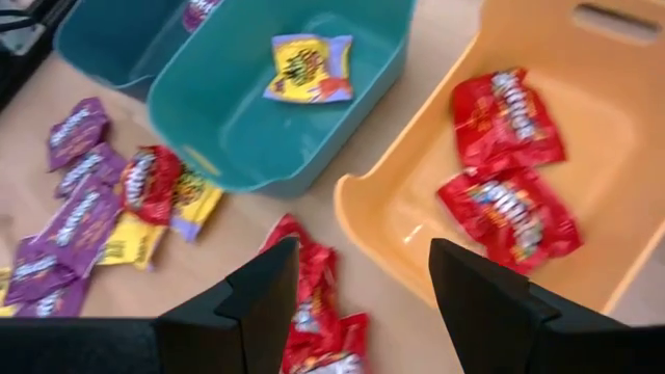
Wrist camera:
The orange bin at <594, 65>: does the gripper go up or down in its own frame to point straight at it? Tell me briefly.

You'd move up.

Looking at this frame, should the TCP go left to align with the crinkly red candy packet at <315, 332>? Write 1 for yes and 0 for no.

1

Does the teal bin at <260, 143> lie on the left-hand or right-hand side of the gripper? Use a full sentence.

To center on the teal bin at <260, 143>, the arm must translate left.

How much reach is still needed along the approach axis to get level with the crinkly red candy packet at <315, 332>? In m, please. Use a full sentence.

In the pointing direction, the distance still to close between the jaws and the crinkly red candy packet at <315, 332> is 0.09 m.

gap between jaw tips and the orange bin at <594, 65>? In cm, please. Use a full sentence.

Measured at the fingertips, my distance to the orange bin at <594, 65> is 23 cm.

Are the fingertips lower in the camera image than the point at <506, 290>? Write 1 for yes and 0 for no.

0.

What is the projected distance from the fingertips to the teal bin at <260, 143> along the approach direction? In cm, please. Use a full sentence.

Measured along the approach axis, the fingertips are short of the teal bin at <260, 143> by 21 cm.

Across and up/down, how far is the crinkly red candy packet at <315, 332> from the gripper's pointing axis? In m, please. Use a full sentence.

Move the gripper 0.02 m to the left and 0.13 m down.

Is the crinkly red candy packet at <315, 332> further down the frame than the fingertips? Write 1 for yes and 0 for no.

1.

